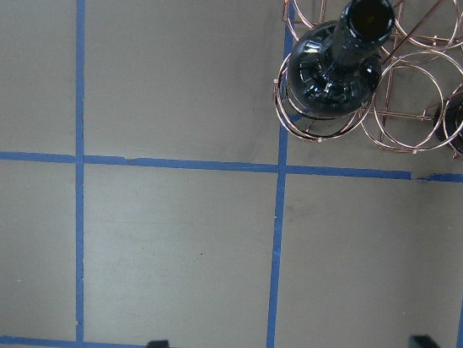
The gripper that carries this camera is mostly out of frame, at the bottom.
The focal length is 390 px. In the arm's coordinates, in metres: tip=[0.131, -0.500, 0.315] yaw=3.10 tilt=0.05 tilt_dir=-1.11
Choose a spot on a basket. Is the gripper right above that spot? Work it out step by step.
Basket: at (416, 101)
Going straight down, the gripper lands at: (274, 232)
Error right in the image ≈ 0.168 m
Error up in the image ≈ 0.150 m
Image right, in the arm's axes = (cos(yaw), sin(yaw)) = (cos(3.10), sin(3.10)) = (-0.999, 0.042)
Image up, in the arm's axes = (-sin(yaw), cos(yaw)) = (-0.042, -0.999)
Move = error right * image right + error up * image up = 0.168 * (-0.999, 0.042) + 0.150 * (-0.042, -0.999) = (-0.174, -0.143) m
Target = tip + move = (0.131, -0.500) + (-0.174, -0.143) = (-0.043, -0.643) m
Length of the move = sqrt((-0.174)^2 + (-0.143)^2) = 0.225 m
Lined up (within 0.02 m)? 0.225 >= 0.02, so no
